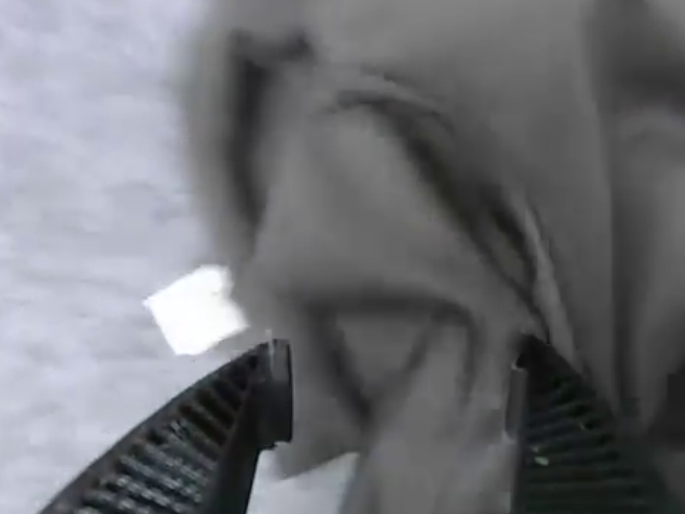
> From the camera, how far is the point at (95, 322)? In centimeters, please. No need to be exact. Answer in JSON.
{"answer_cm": 15}
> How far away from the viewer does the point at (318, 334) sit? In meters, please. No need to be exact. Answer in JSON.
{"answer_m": 0.14}
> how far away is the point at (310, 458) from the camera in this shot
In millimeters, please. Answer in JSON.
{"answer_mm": 152}
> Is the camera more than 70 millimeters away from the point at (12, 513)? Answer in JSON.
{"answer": true}
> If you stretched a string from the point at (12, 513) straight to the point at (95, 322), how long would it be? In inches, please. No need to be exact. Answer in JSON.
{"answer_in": 2}
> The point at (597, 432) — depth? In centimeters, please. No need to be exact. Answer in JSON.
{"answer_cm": 10}
